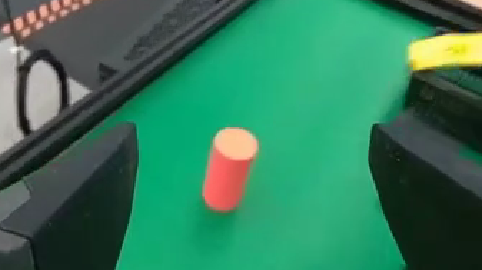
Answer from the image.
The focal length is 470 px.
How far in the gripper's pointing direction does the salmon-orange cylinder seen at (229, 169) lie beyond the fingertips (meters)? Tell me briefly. The axial distance from the jaws to the salmon-orange cylinder seen at (229, 169) is 0.18 meters.
